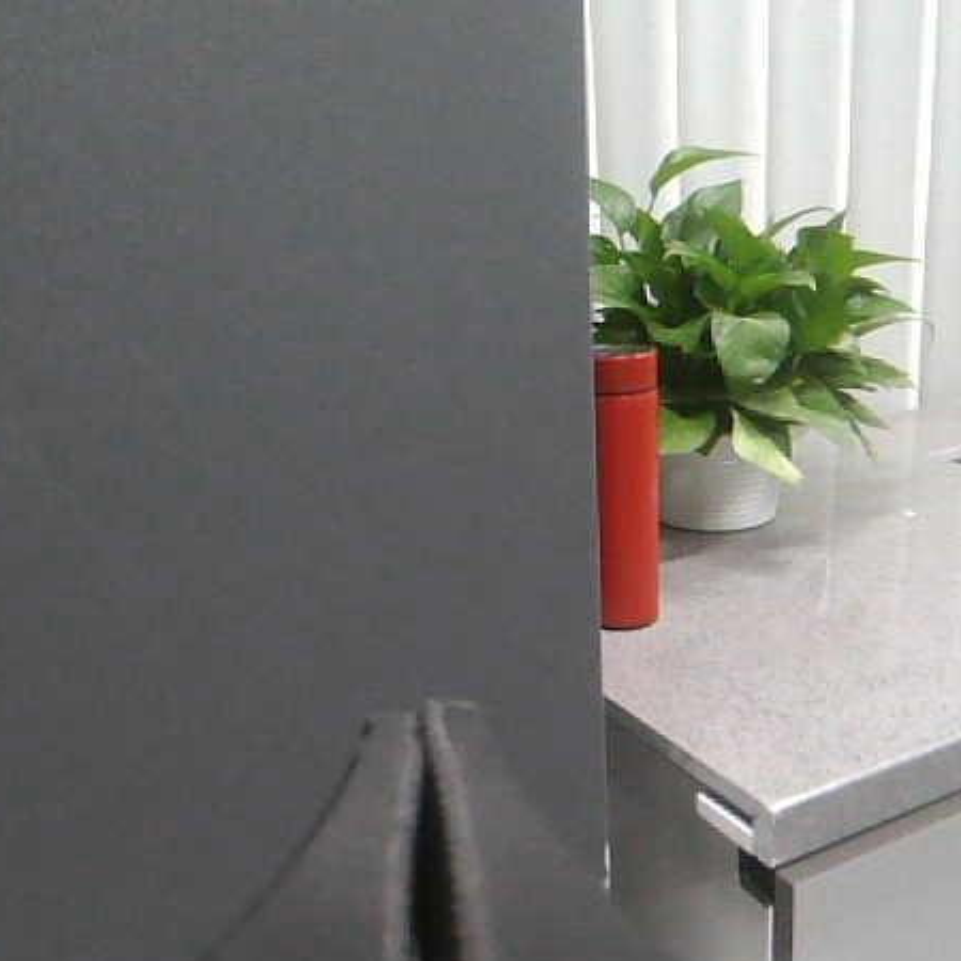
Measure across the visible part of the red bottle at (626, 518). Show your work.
Real size ≈ 21.9 cm
Edge pixels: (626, 351), (626, 628)
Apparent size = 628 − 351 = 277 px
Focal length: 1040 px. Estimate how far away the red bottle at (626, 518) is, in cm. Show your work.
Distance from the camera = focal length × real size / apparent size = 1040 × 21.9 / 277 = 82.2 cm
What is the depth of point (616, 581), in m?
0.816
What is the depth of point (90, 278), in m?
0.384
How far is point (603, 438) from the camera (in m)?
0.782
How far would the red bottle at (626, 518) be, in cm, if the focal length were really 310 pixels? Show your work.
Distance from the camera = focal length × real size / apparent size = 310 × 21.9 / 277 = 24.5 cm
